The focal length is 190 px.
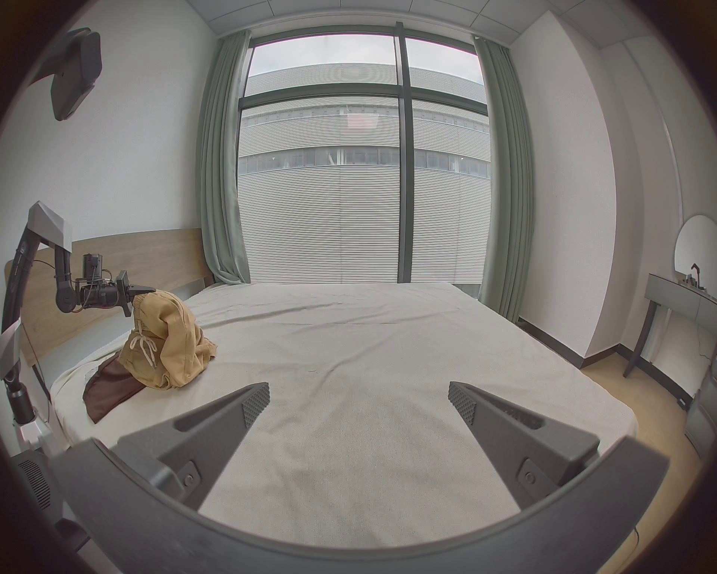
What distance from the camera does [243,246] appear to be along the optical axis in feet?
4.63

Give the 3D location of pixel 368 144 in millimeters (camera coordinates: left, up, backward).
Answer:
(-86, 1136, -1328)

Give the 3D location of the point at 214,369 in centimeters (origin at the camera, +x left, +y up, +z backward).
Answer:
(45.3, -25.7, -49.4)

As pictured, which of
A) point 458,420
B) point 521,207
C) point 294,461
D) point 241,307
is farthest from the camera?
point 521,207

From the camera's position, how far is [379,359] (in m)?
0.58

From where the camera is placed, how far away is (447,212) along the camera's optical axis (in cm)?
139.9

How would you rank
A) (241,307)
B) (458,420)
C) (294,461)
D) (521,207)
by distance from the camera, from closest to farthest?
1. (294,461)
2. (458,420)
3. (241,307)
4. (521,207)

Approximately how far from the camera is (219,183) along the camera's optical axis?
46.39 inches

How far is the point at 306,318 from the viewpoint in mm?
870

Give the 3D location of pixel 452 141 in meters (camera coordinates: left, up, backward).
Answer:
(-0.777, 1.189, -1.255)

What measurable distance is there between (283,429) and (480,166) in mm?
2006

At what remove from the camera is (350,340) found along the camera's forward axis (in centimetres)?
69.4

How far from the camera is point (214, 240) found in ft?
4.14

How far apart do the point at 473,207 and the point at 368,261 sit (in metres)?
0.99

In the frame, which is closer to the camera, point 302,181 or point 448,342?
point 448,342

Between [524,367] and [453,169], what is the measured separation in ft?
4.87

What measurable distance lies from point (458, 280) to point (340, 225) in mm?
1092

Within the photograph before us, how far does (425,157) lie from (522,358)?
1.48m

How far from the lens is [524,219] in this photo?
125.6 cm

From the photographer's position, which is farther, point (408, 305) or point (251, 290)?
point (251, 290)

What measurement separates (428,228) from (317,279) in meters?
0.98

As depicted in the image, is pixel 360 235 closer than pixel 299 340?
No

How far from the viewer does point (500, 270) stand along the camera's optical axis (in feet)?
4.53
